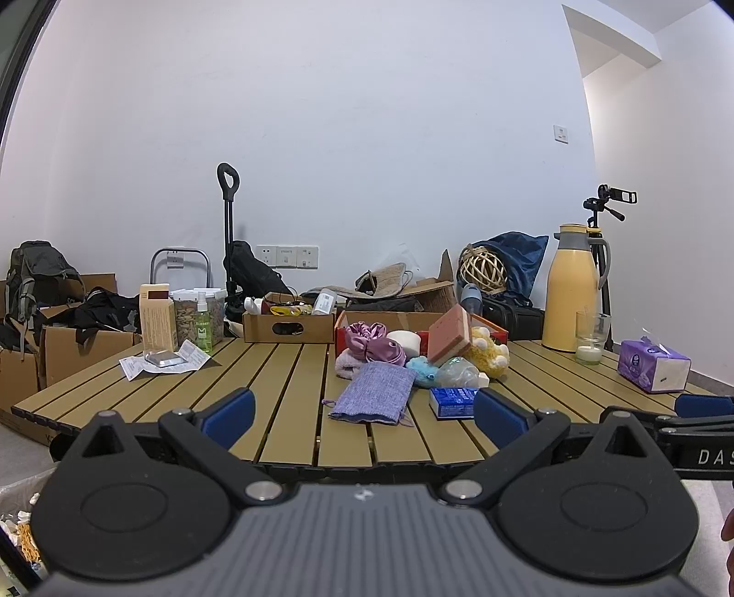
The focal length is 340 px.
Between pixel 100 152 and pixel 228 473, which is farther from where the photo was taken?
pixel 100 152

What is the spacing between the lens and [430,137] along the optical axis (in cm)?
132.4

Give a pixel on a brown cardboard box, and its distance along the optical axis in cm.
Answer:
(289,324), 77.3 cm

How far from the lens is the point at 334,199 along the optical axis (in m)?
1.332

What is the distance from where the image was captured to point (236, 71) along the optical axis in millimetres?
1218

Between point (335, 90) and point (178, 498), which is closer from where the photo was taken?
point (178, 498)

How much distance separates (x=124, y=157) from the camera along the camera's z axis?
3.989 feet

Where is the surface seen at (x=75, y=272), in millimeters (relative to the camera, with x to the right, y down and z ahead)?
(-1295, -155, 1114)

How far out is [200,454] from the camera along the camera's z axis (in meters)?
0.068

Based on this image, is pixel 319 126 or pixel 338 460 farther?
pixel 319 126

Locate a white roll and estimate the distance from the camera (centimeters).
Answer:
(406, 339), 55.5 centimeters

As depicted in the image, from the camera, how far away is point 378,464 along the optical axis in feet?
1.024

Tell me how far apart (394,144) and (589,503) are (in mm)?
1461

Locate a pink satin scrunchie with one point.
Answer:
(369, 340)

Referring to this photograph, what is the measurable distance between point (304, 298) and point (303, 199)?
0.487 meters

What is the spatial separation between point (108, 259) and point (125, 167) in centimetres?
44.3

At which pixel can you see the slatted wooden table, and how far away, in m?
[285, 381], 0.533 m

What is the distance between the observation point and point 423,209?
135.8cm

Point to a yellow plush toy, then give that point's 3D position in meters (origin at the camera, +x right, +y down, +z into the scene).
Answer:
[489, 354], at (0.199, 0.076, 0.525)

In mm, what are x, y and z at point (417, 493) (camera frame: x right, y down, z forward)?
(10, 36, 58)

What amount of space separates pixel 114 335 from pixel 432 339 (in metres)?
0.785

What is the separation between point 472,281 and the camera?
4.147 feet

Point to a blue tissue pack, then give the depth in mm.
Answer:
(452, 403), 407 mm
